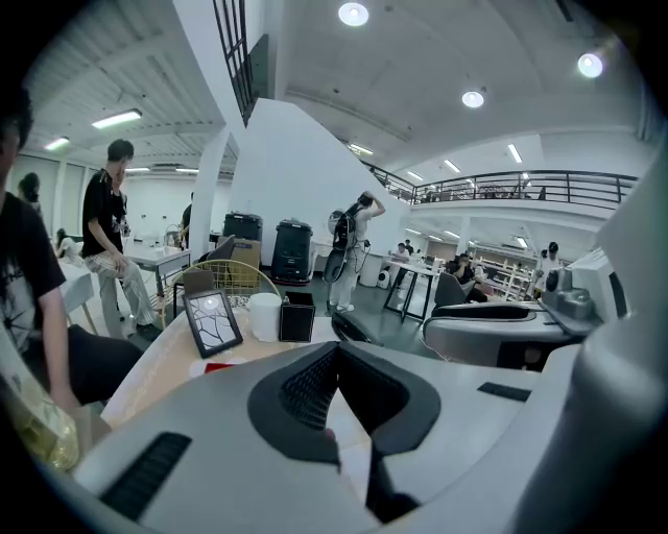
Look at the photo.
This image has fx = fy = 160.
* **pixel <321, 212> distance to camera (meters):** 3.06
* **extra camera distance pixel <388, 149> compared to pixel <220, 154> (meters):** 2.88
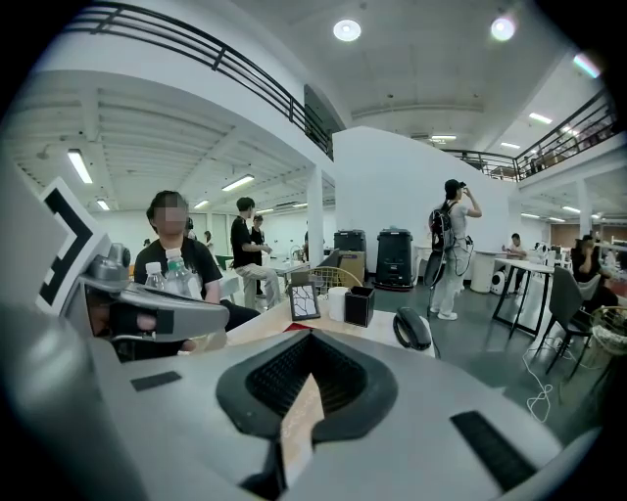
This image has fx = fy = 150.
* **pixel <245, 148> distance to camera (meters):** 2.00
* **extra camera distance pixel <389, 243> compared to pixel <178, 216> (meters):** 1.76
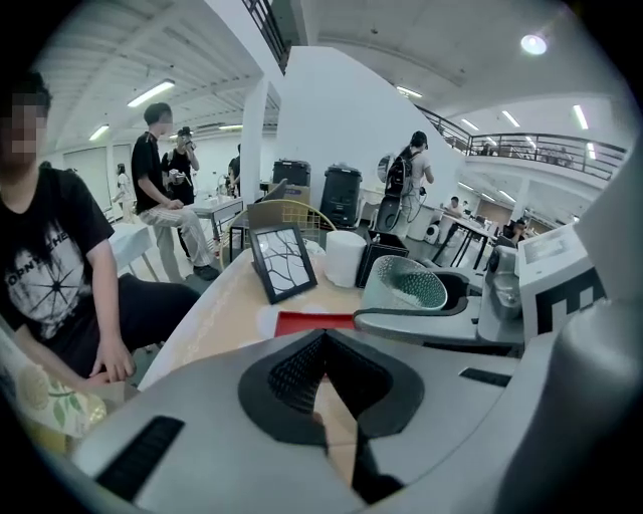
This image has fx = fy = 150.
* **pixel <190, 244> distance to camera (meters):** 0.97
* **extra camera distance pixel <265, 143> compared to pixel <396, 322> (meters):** 3.14
